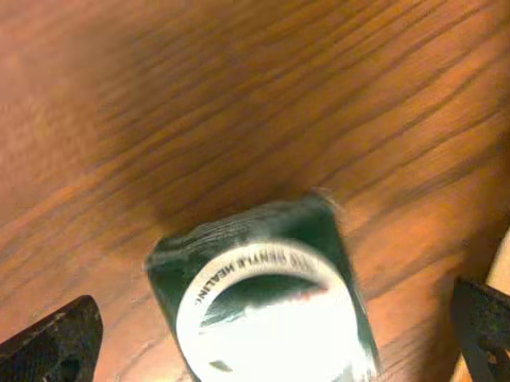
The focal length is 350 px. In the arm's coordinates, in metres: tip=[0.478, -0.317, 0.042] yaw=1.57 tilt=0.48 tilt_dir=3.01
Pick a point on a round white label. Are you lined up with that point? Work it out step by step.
Round white label: pixel (267, 308)
Where the gripper would land: (260, 305)
Offset right in the picture ≈ 0.002 m
Offset up in the picture ≈ -0.001 m
Picture right, in the arm's axes = (cos(yaw), sin(yaw)) = (cos(1.57), sin(1.57)) = (0.001, 1.000)
Picture up, in the arm's axes = (-sin(yaw), cos(yaw)) = (-1.000, 0.001)
Move = offset right * picture right + offset up * picture up = 0.002 * (0.001, 1.000) + (-0.001) * (-1.000, 0.001) = (0.001, 0.002) m
Target = tip + move = (0.478, -0.317) + (0.001, 0.002) = (0.479, -0.315) m
Distance to move = sqrt(0.001^2 + 0.002^2) = 0.002 m
Lined up (within 0.02 m)? 0.002 < 0.02, so yes
